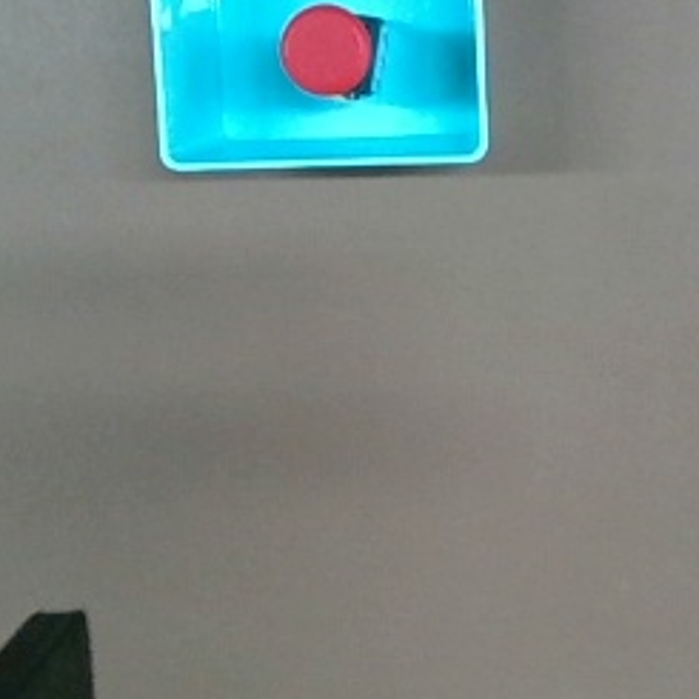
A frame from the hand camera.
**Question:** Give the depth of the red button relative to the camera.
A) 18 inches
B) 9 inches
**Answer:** A

